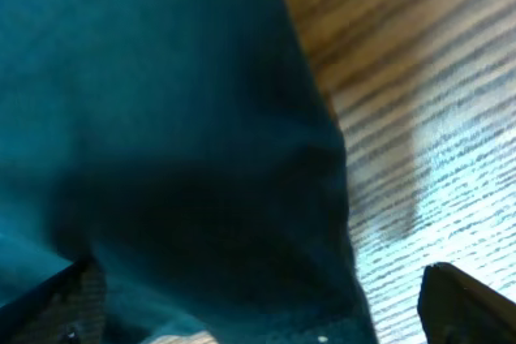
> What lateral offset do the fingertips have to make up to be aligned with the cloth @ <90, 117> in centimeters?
That's 3.8 centimeters to the left.
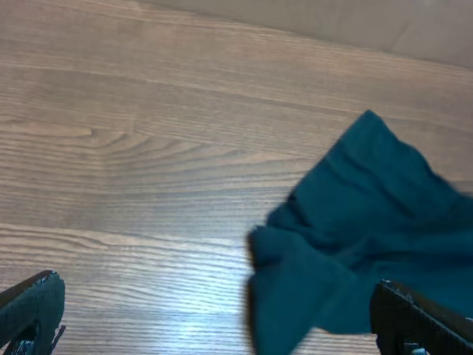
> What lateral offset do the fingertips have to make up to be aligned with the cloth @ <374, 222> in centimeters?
That's 19.0 centimeters to the right.
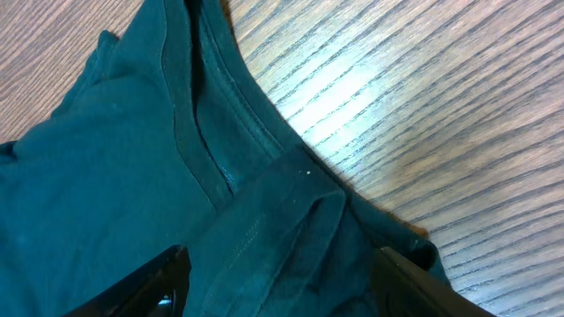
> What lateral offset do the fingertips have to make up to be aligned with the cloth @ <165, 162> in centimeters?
That's 7.2 centimeters to the left.
